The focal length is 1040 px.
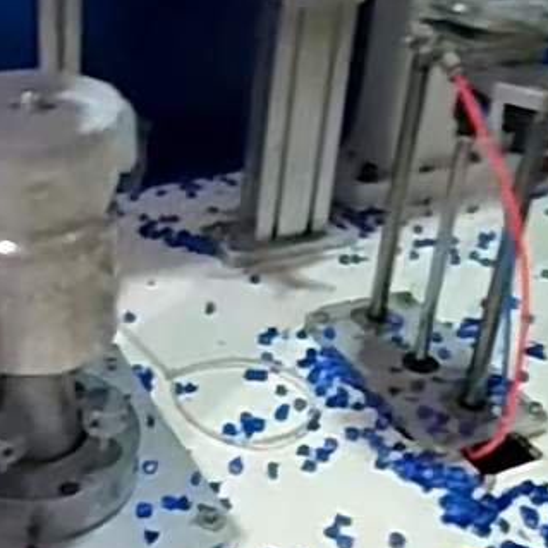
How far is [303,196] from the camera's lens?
101.3 cm

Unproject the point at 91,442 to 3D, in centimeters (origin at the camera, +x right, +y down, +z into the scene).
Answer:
(-12.5, 11.5, 71.0)

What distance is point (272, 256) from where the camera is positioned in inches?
40.01

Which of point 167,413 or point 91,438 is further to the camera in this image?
point 167,413

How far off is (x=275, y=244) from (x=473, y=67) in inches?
14.59

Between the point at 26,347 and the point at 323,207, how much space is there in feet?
1.500

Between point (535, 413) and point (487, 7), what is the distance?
33.3cm

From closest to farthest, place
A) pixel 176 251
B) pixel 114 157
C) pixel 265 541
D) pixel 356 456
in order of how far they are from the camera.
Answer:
pixel 114 157, pixel 265 541, pixel 356 456, pixel 176 251

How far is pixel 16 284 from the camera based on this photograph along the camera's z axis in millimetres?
615

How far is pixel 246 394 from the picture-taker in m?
0.840

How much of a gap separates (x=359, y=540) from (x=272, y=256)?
1.170 ft

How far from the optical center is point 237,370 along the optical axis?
865 millimetres

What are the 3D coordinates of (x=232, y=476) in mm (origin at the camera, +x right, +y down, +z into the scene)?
(-30, 146, 759)

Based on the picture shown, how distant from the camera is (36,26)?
0.954 metres

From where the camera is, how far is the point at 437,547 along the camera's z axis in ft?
2.384

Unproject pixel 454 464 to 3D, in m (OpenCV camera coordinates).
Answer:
(0.132, 0.141, 0.794)

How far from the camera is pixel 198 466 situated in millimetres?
760

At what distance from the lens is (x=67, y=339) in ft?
2.098

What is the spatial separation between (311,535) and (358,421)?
4.99 inches

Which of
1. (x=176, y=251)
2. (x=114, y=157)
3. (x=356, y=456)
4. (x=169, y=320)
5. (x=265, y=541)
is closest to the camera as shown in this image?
(x=114, y=157)

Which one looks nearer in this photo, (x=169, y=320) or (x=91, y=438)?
(x=91, y=438)

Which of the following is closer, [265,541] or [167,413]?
[265,541]

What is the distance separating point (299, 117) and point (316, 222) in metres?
0.116
